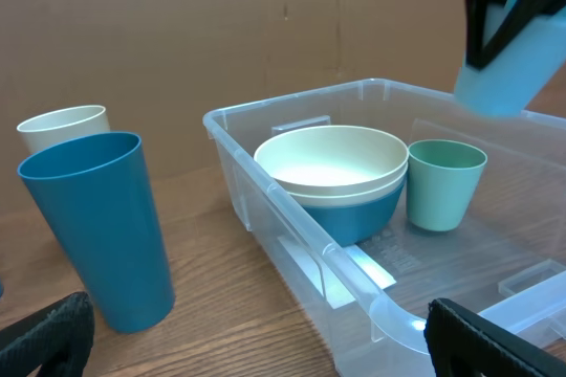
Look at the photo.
[request] If a depth map placed the mint cup at pixel (434, 179) at the distance where the dark blue tall cup at pixel (85, 177) really is, would the mapped distance for the mint cup at pixel (434, 179) be too low or too high?
[reply] too low
[request] In the camera's view, which direction should the gripper travel to reach the mint cup at pixel (434, 179), left or right?
[reply] right
[request] After the wrist spins the camera 360 degrees about its viewing axis, where does the dark blue tall cup at pixel (85, 177) appear, right or left?
[reply] left
[request] Which way would a fan aimed from the mint cup at pixel (434, 179) at the dark blue tall cup at pixel (85, 177) push the air, left or right as seen by the camera?
[reply] left
